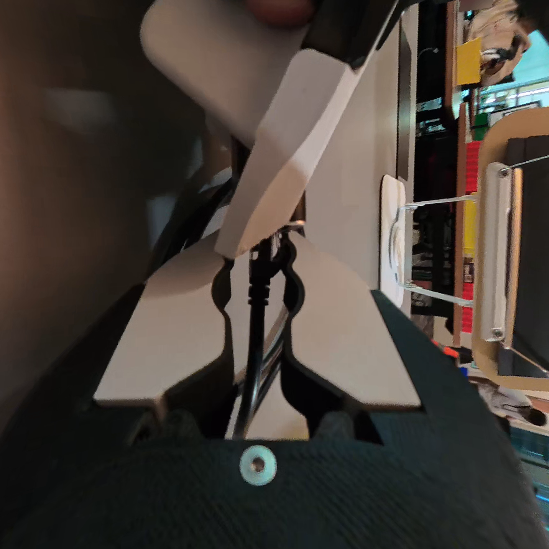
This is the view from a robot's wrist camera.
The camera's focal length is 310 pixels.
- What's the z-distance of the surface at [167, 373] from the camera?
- 0.070 m
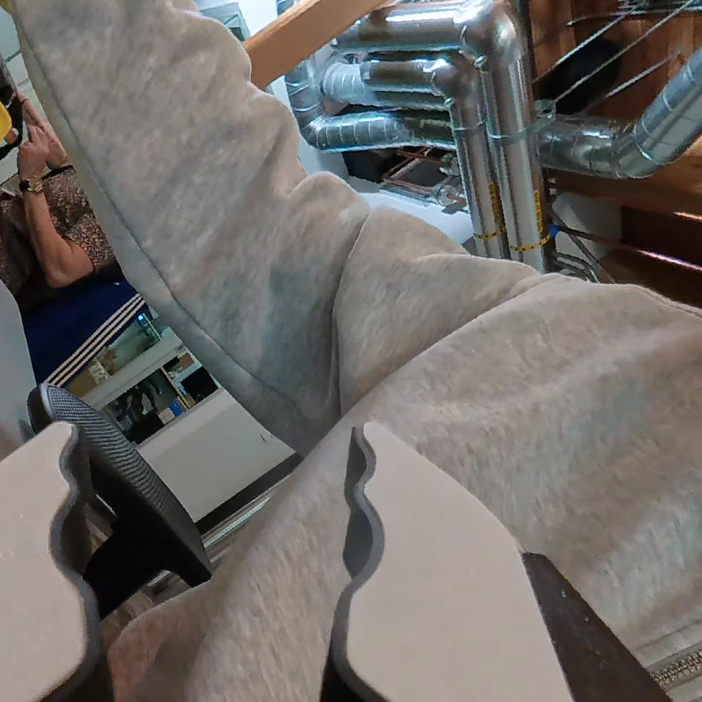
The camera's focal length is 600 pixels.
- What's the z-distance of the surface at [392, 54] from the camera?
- 3.346 m
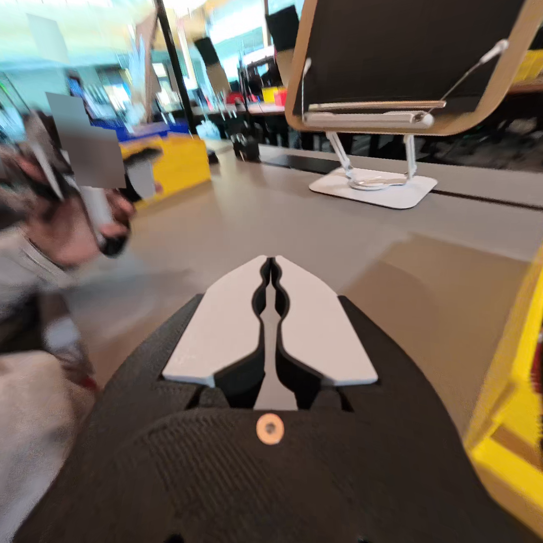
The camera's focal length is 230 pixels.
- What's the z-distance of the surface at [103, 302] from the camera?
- 0.312 m
